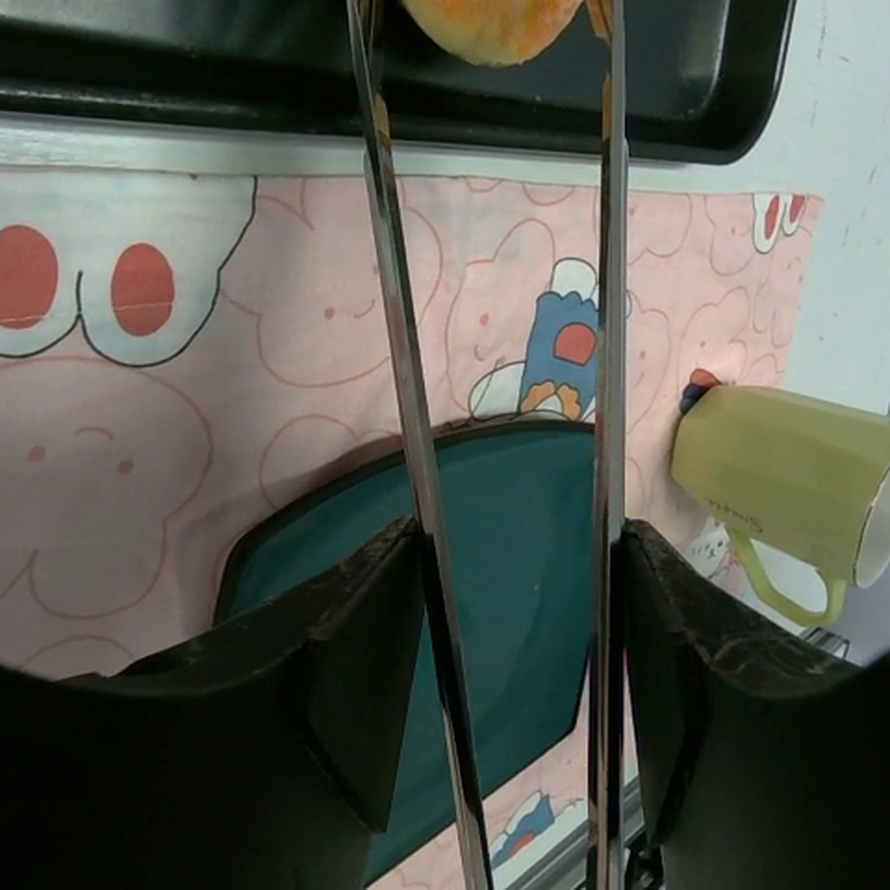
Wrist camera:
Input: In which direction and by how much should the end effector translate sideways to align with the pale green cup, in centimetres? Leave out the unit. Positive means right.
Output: 12.6
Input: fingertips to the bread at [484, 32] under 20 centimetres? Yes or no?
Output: yes
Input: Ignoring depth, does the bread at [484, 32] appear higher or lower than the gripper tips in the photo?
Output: higher
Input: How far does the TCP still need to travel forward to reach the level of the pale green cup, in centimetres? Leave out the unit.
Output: 12.3
